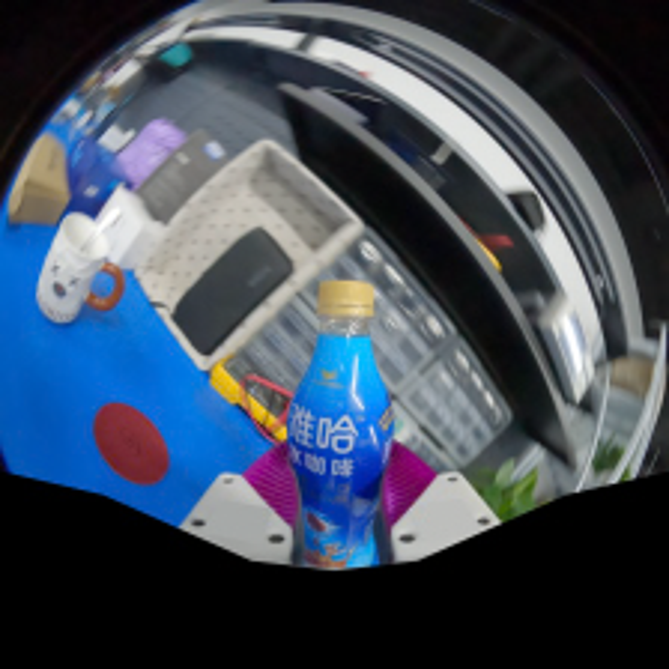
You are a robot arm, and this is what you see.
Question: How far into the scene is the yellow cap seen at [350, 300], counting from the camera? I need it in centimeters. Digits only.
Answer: 10.7

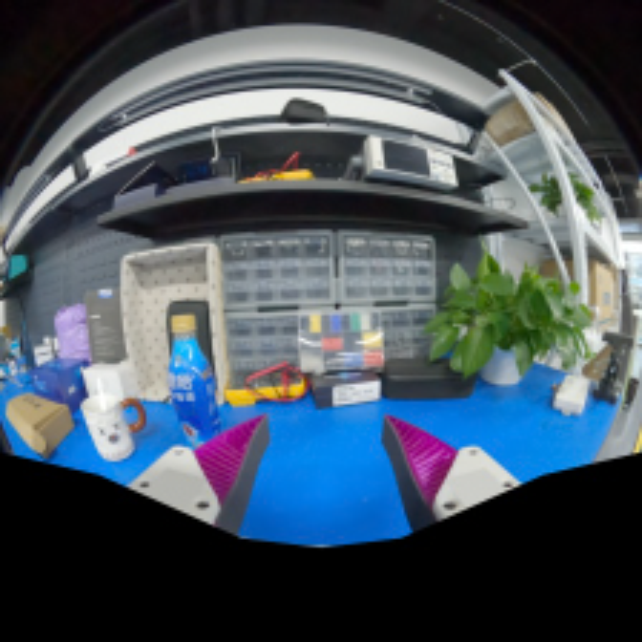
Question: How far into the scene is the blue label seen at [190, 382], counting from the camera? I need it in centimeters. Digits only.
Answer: 24.4

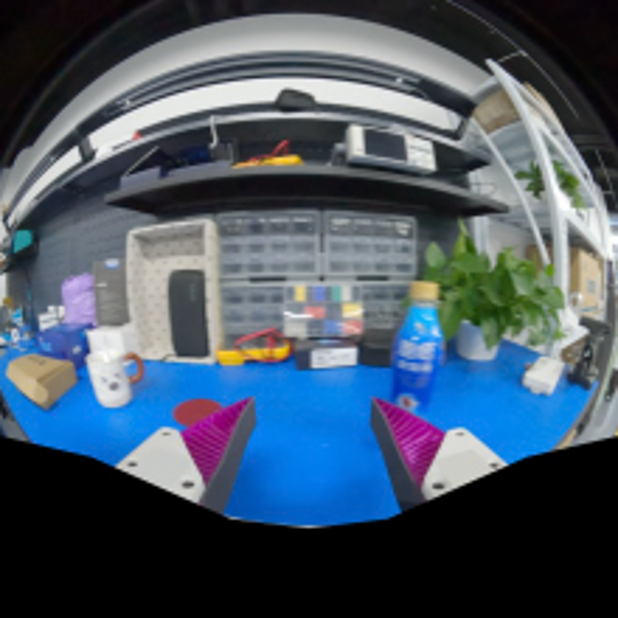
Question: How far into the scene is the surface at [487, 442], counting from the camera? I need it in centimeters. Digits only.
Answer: 23.1

